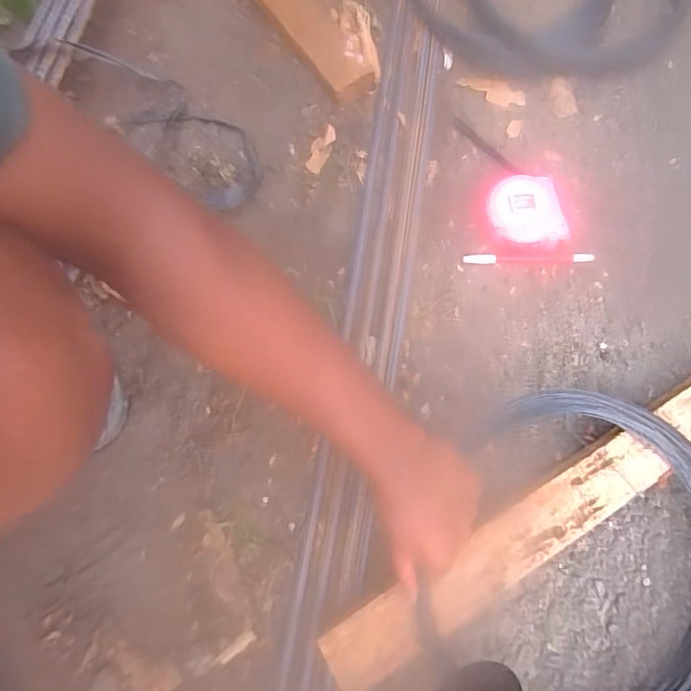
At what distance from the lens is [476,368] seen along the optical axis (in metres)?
0.557

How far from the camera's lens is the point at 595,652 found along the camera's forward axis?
494 mm

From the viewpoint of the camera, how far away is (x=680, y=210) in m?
0.563

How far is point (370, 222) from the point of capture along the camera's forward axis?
60.0cm

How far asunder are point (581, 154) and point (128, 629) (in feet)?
2.271

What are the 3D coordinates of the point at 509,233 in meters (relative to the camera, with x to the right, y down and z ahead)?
(0.184, -0.127, 0.558)

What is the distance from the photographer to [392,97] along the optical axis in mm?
622

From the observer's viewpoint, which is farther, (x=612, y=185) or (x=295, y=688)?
(x=612, y=185)

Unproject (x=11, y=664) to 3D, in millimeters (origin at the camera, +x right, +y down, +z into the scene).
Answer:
(-301, 286, 536)

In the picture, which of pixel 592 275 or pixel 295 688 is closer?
pixel 295 688

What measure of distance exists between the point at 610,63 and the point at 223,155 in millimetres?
499

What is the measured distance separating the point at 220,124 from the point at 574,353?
0.494 metres

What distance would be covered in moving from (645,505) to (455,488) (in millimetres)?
237

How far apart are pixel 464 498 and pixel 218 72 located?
22.60 inches

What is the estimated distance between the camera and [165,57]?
64.4cm

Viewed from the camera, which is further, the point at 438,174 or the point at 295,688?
the point at 438,174

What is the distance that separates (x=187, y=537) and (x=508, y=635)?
1.037 ft

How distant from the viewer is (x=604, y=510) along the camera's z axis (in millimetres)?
474

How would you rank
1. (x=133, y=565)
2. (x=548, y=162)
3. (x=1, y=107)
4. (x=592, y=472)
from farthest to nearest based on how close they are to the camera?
(x=548, y=162), (x=133, y=565), (x=592, y=472), (x=1, y=107)

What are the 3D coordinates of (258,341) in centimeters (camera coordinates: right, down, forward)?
(-5.4, -0.5, 33.9)

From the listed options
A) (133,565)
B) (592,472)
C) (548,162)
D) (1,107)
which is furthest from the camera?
(548,162)

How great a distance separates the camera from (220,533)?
53.2 centimetres

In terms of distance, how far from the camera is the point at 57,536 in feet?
1.789
